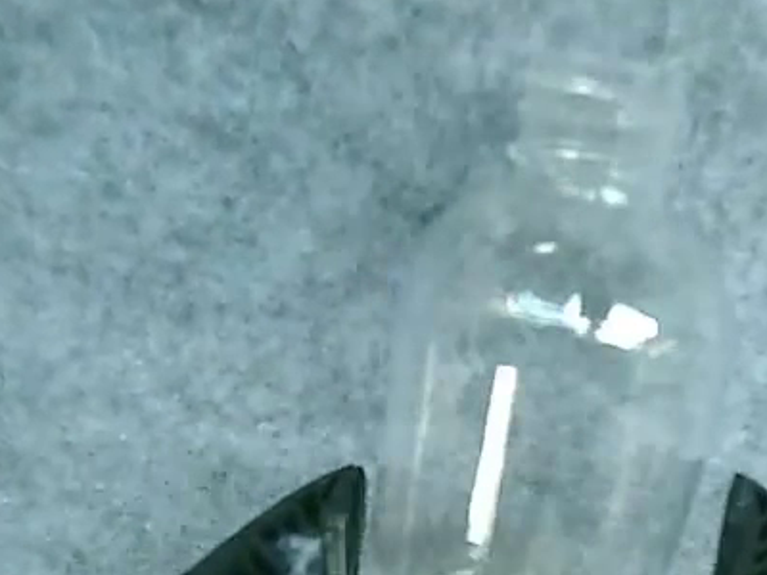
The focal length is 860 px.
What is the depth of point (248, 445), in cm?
13.9
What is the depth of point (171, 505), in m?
0.144
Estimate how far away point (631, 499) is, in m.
0.129
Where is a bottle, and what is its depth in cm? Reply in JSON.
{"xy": [558, 351], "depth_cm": 12.0}
